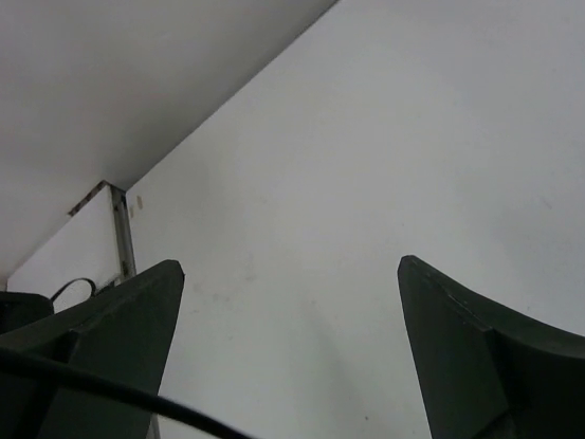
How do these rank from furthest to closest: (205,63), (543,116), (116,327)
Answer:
(205,63) > (543,116) > (116,327)

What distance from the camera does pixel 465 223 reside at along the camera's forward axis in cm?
33.8

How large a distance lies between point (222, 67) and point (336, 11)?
0.208 m

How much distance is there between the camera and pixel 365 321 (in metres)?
0.356

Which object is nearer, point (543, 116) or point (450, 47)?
point (543, 116)

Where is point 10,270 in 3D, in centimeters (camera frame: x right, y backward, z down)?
(-51.1, -76.6, 9.2)

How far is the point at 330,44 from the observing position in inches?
20.71

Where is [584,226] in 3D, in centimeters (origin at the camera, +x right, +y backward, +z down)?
(20.8, -28.8, 0.5)

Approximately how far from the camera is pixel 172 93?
65.8 cm

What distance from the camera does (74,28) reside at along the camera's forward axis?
543mm

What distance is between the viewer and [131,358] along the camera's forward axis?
10.6 cm

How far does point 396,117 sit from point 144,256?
1.228 ft

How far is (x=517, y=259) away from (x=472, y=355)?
0.258m

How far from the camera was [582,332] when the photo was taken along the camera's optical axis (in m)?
0.266

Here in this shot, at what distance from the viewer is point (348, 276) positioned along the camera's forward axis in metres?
0.382

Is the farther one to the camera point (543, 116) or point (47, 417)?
point (543, 116)

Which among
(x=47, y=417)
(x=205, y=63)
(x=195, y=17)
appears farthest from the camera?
(x=205, y=63)

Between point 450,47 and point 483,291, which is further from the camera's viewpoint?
point 450,47

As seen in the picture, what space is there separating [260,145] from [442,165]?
23.8cm

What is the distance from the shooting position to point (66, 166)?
0.673 m

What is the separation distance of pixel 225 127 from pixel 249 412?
369mm

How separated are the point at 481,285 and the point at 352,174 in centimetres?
16.9

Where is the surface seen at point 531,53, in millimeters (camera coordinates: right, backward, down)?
(215, -364, -149)
